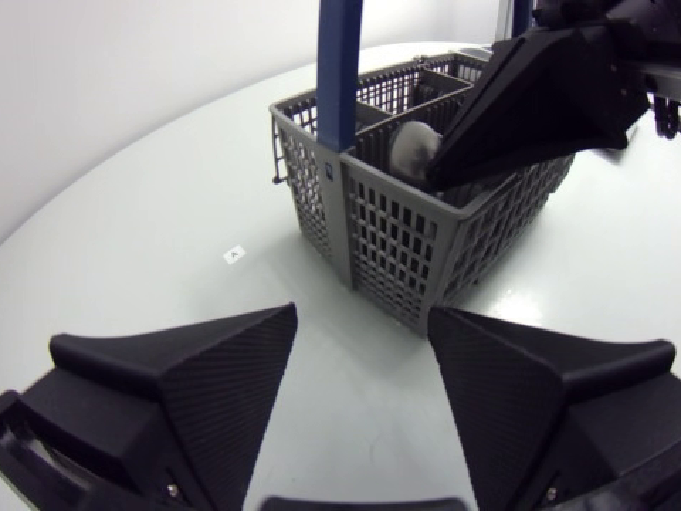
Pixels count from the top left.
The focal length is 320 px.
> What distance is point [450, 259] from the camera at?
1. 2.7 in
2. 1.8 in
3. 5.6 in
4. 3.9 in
3
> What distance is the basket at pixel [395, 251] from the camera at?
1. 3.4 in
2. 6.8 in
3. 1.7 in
2
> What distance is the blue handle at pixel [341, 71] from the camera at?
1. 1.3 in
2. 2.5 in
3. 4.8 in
3
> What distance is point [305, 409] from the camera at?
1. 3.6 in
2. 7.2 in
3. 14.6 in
2
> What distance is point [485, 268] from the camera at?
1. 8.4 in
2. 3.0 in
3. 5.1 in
1
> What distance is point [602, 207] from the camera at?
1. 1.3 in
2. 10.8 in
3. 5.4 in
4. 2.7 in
2
